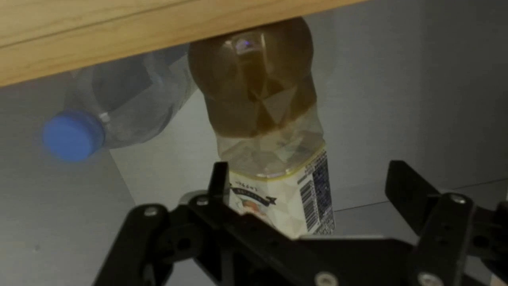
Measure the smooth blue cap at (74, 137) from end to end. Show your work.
Physical span ≈ 3.0 cm
Edge pixels: (58, 114), (88, 156)
Apparent span = sqrt((88 - 58)^2 + (156 - 114)^2) = 52 px
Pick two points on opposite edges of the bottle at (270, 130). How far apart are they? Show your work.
Physical span ≈ 6.7 cm
Edge pixels: (217, 137), (320, 124)
Apparent span = sqrt((320 - 217)^2 + (137 - 124)^2) = 104 px
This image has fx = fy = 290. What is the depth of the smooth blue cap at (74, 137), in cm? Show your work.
Distance from the camera = focal length * physical span / apparent span = 290 * 3.0 / 52 = 16.7 cm
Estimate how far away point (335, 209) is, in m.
0.54
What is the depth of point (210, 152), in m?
0.47
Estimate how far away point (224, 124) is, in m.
0.17
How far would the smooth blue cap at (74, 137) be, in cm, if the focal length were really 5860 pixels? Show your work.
Distance from the camera = focal length * physical span / apparent span = 5860 * 3.0 / 52 = 338.1 cm
